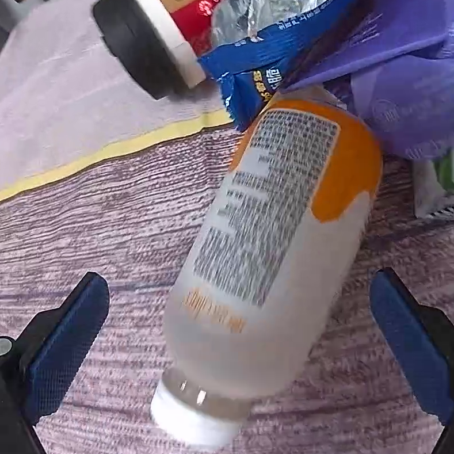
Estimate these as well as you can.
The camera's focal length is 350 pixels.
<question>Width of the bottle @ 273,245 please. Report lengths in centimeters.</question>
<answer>5.4 centimeters</answer>
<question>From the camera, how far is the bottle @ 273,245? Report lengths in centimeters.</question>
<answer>11.0 centimeters</answer>
